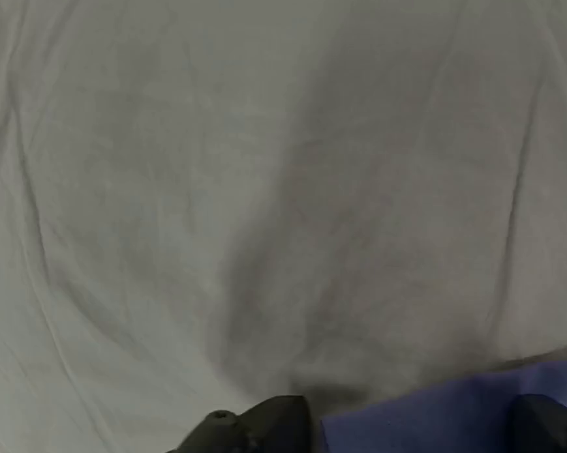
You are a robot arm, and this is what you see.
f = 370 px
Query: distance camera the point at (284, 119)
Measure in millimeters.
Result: 120 millimeters.
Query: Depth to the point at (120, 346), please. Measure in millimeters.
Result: 126 millimeters.
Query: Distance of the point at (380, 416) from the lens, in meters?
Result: 0.098 meters.
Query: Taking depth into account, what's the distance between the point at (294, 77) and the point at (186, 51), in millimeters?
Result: 48 millimeters.
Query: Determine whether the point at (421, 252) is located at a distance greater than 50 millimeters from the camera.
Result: Yes.
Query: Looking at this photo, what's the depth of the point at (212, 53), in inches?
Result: 5.2 inches.
